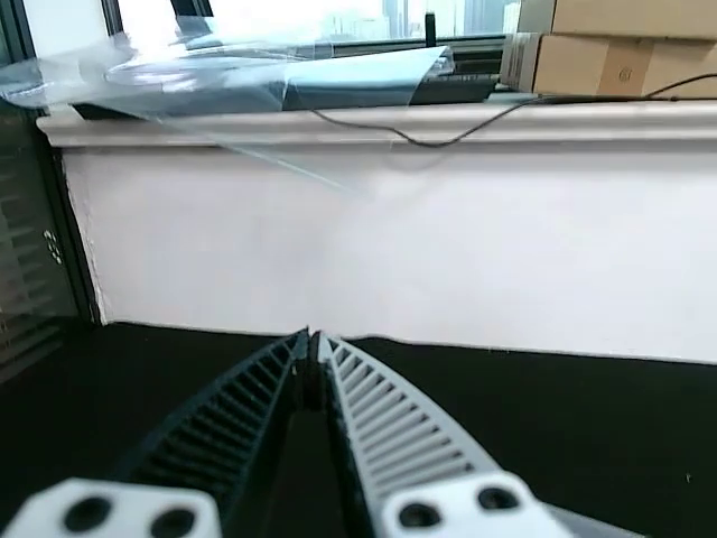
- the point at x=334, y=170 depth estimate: 22.1 inches.
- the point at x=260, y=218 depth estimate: 23.8 inches.
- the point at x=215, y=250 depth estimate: 25.2 inches.
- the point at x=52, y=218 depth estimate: 26.1 inches.
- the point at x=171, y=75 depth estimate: 22.3 inches.
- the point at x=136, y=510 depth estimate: 2.8 inches.
